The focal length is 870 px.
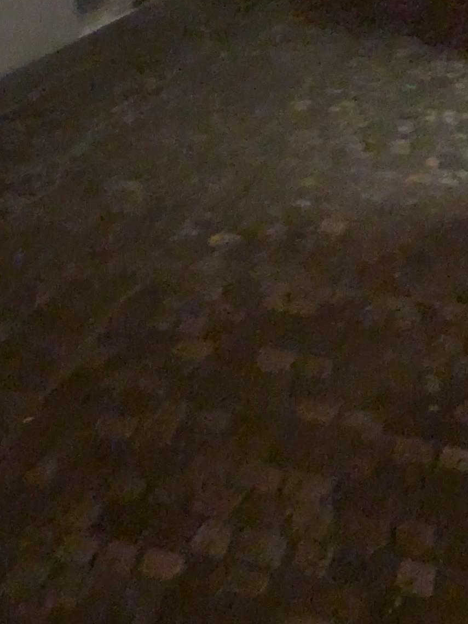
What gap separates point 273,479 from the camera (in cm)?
187

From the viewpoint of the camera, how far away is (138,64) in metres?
4.84

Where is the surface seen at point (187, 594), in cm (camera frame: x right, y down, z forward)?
(-9, 52, 158)

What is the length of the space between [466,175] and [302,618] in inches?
97.3

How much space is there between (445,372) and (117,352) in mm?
866

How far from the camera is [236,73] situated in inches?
188

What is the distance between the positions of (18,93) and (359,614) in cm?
344

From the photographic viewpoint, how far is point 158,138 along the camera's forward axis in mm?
3832

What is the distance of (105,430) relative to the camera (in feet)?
6.61

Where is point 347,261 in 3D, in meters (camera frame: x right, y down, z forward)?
(0.37, -0.16, 2.82)

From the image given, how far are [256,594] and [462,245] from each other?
5.69 feet

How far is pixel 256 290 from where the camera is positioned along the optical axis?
2636 mm

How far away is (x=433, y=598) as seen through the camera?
1.58 meters

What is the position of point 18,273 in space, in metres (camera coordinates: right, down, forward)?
(-0.66, -0.12, 2.67)

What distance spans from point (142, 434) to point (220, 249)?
1.02 meters

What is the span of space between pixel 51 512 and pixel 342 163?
230 cm

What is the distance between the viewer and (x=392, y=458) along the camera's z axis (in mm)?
1952

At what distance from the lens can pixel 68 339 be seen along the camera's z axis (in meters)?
2.36
